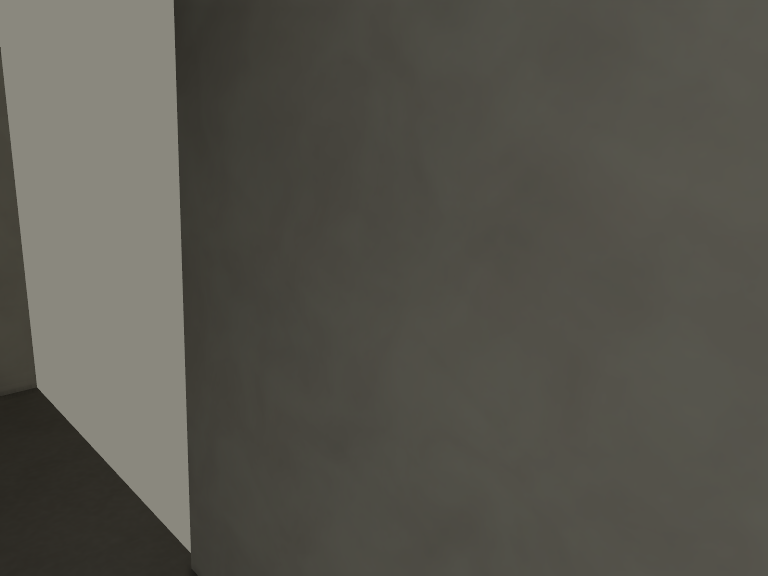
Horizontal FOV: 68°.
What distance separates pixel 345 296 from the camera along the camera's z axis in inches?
68.95

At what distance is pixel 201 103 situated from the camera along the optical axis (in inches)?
85.00

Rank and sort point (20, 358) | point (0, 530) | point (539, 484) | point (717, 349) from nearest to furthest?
point (717, 349) < point (539, 484) < point (0, 530) < point (20, 358)

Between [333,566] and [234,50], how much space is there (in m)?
1.834

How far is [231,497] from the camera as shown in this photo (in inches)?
97.32

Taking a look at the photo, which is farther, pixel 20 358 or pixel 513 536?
pixel 20 358

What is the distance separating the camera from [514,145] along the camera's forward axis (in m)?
1.275

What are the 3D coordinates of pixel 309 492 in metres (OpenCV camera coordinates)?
(-0.268, 0.736, 2.049)

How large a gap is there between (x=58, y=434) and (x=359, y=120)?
3592 mm

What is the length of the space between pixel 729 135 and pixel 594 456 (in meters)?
0.703

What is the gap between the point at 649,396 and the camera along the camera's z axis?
1.151m

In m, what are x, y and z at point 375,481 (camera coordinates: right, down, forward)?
(-0.027, 0.606, 1.785)

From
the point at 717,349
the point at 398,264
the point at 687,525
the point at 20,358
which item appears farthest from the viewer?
the point at 20,358

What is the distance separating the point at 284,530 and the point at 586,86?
1889mm

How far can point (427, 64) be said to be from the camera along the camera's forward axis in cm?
140.7

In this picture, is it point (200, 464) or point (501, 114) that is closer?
point (501, 114)

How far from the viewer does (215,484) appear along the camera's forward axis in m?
2.560

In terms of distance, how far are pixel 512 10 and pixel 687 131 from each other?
1.516 feet

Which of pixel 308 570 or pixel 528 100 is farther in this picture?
pixel 308 570

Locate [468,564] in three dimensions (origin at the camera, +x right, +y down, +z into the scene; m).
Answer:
(0.232, 0.759, 1.564)

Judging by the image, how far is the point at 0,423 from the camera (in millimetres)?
4085

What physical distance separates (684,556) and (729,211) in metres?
0.693

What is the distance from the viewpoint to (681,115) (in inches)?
40.70
